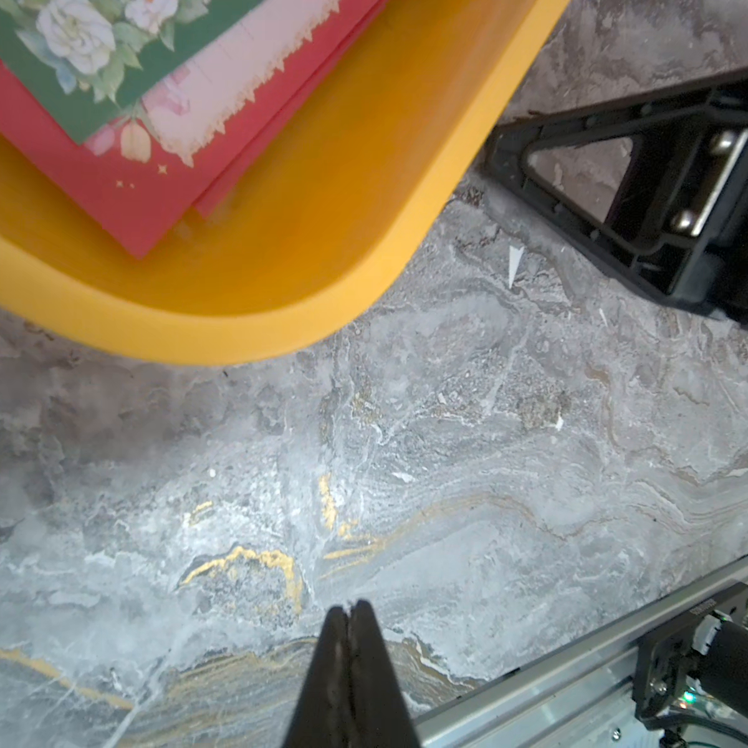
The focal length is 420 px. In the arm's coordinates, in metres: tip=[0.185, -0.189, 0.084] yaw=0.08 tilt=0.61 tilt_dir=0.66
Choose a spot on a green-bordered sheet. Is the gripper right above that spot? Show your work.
Green-bordered sheet: at (100, 59)
Spot straight below the gripper: (257, 505)
Error right in the picture ~ -0.039 m
Error up in the picture ~ 0.128 m
Picture right, in the arm's axes = (cos(yaw), sin(yaw)) = (cos(0.08), sin(0.08)) = (0.997, 0.080)
Picture up, in the arm's axes = (-sin(yaw), cos(yaw)) = (-0.080, 0.997)
Move = error right * picture right + error up * picture up = -0.039 * (0.997, 0.080) + 0.128 * (-0.080, 0.997) = (-0.049, 0.124) m
Goal = tip + move = (0.185, -0.189) + (-0.049, 0.124) = (0.136, -0.065) m
Length of the move = sqrt((-0.049)**2 + 0.124**2) = 0.133 m
Lined up (within 0.02 m)? 0.133 >= 0.02, so no
